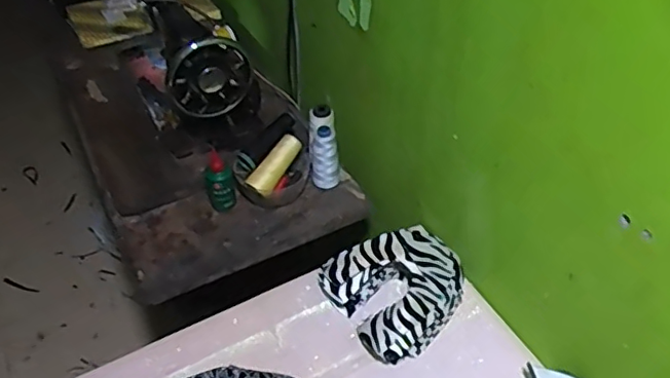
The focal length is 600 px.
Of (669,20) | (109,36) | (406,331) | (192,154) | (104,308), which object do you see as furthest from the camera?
(104,308)

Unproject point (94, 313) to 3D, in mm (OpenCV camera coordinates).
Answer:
(-727, 377, 1838)

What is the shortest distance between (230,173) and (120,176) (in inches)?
10.43

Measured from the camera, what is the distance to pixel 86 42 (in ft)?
4.84

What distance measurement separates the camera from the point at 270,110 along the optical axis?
1192 millimetres

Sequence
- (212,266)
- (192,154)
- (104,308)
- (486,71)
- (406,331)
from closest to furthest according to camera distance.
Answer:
1. (486,71)
2. (406,331)
3. (212,266)
4. (192,154)
5. (104,308)

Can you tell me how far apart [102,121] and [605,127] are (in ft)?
3.26

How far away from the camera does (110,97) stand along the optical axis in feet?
4.17

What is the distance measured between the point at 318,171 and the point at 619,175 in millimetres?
551

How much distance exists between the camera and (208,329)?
2.729ft

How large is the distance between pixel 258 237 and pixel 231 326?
0.18 metres

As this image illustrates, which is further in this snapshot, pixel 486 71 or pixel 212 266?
pixel 212 266

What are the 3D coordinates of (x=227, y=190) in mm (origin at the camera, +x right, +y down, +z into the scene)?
(-177, 3, 1000)

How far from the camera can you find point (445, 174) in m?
0.86

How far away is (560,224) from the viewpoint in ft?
2.15

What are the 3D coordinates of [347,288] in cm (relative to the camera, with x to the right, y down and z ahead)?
(1.8, 13.5, 82.3)

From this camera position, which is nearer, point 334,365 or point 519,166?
point 519,166

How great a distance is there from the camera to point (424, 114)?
0.86 meters

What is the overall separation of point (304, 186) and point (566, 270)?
487mm

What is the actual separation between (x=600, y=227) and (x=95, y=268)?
1.71 meters

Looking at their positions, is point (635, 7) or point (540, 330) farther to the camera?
point (540, 330)

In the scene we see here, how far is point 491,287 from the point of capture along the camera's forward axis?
83.6 centimetres

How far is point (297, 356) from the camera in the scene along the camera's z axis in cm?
80.9
